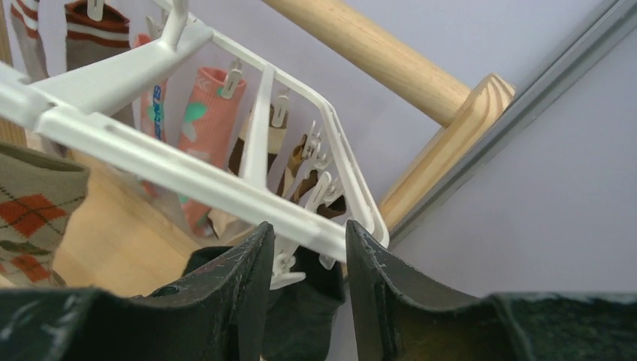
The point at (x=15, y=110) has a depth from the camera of 13 cm.
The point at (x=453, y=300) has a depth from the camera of 7 cm.
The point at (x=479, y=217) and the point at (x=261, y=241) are 41 cm apart.
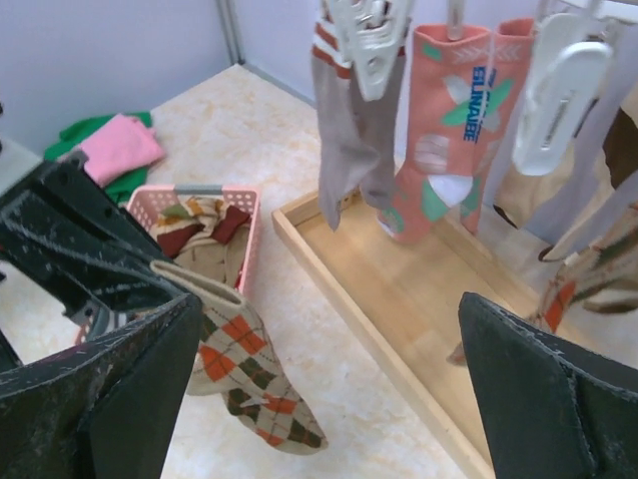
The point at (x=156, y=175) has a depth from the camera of 86 cm.
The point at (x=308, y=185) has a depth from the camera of 82 cm.
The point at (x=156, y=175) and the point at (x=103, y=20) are 32 cm apart.
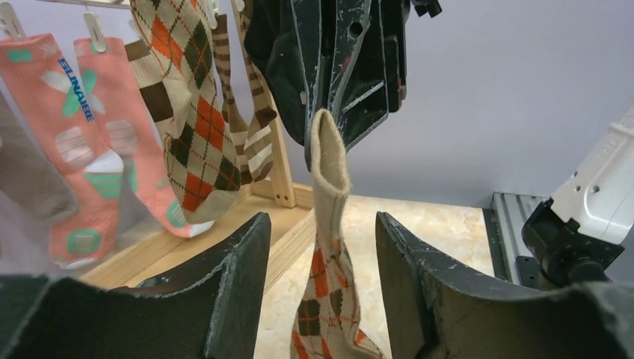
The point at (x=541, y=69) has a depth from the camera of 58 cm.
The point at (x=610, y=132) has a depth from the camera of 33 cm.
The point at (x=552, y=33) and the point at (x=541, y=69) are 6 cm apart.
